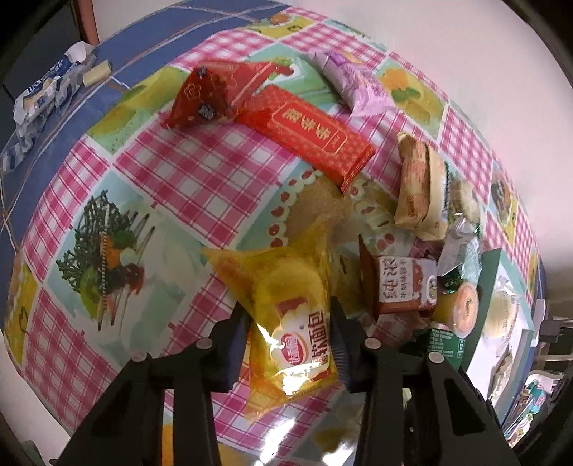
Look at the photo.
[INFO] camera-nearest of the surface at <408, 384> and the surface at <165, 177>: the surface at <408, 384>
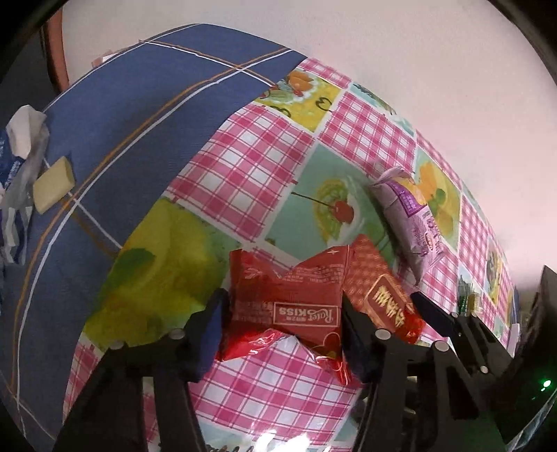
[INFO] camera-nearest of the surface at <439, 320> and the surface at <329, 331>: the surface at <329, 331>
